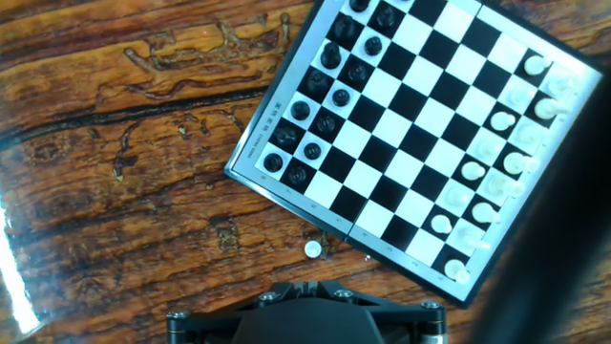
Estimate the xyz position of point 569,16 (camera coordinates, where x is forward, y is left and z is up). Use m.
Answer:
(0.336, -0.203, 0.126)

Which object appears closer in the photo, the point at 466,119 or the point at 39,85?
the point at 466,119

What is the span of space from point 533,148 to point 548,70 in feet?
0.193

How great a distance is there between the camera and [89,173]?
357mm

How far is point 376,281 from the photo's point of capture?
0.357 m

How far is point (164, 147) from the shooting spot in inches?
13.90

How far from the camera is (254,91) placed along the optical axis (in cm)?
34.8

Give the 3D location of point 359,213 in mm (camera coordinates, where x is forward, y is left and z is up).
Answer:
(337, -39, -28)

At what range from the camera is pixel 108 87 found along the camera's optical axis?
1.151 ft

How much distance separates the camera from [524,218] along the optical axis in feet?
1.139

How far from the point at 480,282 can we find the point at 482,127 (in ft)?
0.395

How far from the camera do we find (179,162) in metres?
0.354

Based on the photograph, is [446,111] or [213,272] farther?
[213,272]

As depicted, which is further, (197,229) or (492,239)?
(197,229)

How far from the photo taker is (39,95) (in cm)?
35.3

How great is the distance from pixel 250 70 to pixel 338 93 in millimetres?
79

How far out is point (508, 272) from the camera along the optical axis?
1.155 feet

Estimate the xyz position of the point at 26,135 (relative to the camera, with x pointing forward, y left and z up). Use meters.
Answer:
(0.356, 0.233, 0.035)

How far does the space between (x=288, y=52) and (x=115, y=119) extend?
0.151 meters

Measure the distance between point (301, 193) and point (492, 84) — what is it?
0.166m

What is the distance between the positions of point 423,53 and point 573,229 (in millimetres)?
187
